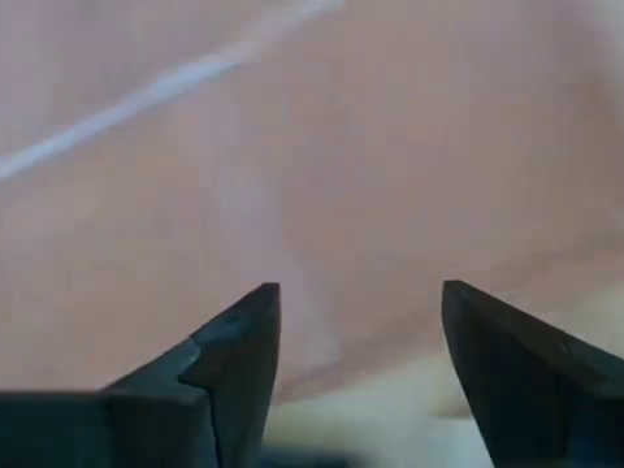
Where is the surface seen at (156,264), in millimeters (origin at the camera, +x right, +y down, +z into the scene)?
(-69, 14, 191)

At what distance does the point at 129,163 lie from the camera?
0.189 meters

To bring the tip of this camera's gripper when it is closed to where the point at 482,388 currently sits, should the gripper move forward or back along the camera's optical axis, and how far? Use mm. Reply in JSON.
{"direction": "back", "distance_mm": 25}

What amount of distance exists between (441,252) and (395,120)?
0.202 ft

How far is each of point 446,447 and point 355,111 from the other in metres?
0.157

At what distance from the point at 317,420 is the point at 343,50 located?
6.51 inches

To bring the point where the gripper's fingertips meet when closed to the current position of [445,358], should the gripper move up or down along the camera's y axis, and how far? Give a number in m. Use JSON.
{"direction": "down", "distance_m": 0.037}

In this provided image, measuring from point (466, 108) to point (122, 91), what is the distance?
15.0 centimetres

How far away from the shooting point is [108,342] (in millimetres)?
194

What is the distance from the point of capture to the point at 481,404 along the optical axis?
0.085 metres

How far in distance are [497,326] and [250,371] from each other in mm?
47

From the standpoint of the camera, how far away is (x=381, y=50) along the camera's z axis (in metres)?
0.182

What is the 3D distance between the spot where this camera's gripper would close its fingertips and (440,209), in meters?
0.091

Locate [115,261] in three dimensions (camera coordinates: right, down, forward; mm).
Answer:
(-88, 13, 192)

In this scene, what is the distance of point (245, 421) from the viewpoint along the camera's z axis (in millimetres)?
75

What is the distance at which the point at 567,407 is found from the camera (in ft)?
0.195

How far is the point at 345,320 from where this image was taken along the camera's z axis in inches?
7.42

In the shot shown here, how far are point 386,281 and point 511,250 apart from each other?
0.187 feet

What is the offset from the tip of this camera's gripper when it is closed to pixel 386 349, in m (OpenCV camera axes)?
(0.020, 0.033, 0.080)

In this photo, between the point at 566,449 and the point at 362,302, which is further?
the point at 362,302

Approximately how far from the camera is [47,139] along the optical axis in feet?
0.624

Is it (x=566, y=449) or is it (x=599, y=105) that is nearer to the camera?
(x=566, y=449)

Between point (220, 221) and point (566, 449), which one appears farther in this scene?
point (220, 221)

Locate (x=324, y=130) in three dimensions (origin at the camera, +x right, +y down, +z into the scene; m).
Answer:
(0.005, -0.045, 0.185)

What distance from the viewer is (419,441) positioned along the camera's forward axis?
7.49 inches
